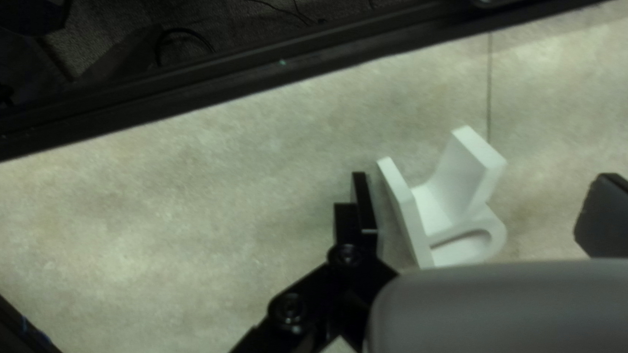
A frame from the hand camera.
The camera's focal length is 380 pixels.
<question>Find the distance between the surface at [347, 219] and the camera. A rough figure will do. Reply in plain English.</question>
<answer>5 in.</answer>
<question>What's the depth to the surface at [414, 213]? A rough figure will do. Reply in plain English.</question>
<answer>Close to 8 in.</answer>
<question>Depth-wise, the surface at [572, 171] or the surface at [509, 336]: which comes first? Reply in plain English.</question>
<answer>The surface at [509, 336] is closest.</answer>
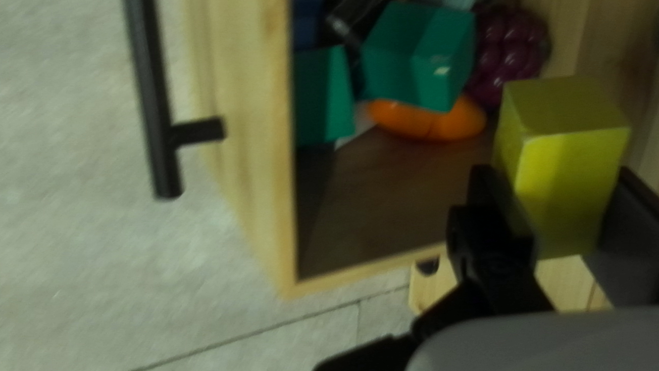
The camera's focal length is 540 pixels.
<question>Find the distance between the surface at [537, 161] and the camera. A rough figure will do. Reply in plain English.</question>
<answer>5 in.</answer>
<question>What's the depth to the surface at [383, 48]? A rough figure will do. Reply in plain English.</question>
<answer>Close to 9 in.</answer>
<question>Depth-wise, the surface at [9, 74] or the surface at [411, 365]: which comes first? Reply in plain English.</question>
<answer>The surface at [411, 365] is closest.</answer>
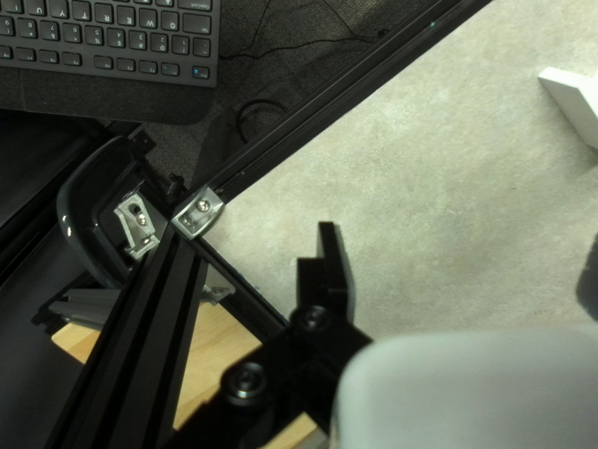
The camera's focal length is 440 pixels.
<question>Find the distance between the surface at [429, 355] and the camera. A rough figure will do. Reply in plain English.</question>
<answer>3 in.</answer>
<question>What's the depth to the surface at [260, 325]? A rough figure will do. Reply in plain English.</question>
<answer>Close to 13 in.</answer>
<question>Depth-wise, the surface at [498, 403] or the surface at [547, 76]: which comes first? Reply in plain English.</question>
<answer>The surface at [498, 403] is closest.</answer>
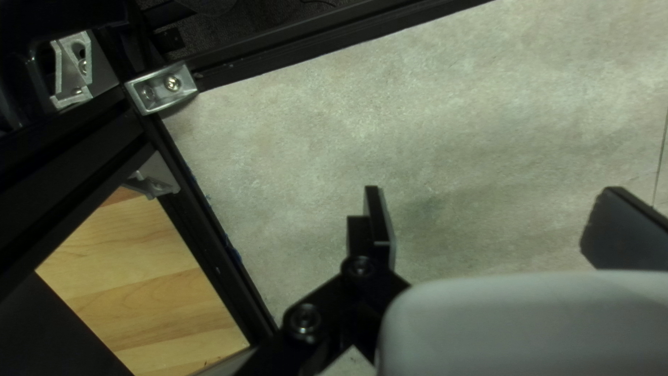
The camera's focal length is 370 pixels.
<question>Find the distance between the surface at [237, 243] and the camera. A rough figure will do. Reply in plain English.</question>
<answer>11 in.</answer>
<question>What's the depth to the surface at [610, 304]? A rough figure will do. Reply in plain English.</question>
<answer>Close to 3 in.</answer>
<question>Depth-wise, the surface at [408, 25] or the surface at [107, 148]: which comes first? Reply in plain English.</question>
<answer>The surface at [107, 148] is closest.</answer>
